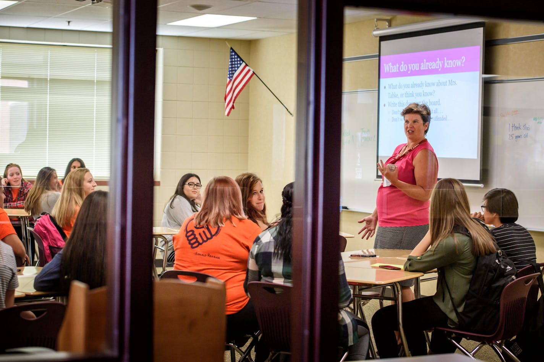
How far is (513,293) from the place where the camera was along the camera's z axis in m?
5.86

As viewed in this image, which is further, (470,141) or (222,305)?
(470,141)

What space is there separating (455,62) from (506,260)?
80.4 inches

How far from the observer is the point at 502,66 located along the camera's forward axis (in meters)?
8.39

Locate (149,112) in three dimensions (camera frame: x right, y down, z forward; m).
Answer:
(-0.32, -0.18, 3.01)

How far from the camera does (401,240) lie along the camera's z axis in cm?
736

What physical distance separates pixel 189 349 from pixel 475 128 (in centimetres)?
422

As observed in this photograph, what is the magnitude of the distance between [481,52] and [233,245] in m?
2.47

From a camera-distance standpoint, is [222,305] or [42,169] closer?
[222,305]

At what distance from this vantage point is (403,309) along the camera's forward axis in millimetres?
6380

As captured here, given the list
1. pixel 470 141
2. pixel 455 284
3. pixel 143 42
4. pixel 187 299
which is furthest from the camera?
pixel 470 141

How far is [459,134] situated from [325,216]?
4.28 m

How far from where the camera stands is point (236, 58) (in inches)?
242

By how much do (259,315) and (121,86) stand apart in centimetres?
250

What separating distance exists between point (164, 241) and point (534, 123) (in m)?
3.17

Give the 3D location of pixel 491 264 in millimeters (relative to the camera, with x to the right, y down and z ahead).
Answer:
(1169, 445, 6083)

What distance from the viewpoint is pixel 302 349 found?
335cm

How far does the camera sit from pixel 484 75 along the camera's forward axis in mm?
8184

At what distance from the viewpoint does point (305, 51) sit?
3.34 meters

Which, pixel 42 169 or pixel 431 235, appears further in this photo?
pixel 431 235

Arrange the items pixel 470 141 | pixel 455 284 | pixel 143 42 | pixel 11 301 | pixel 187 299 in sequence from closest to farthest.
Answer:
1. pixel 143 42
2. pixel 187 299
3. pixel 11 301
4. pixel 455 284
5. pixel 470 141

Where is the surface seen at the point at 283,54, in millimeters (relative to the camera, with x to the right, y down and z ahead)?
(61, -661, 5985)

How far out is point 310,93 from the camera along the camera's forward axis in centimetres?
332
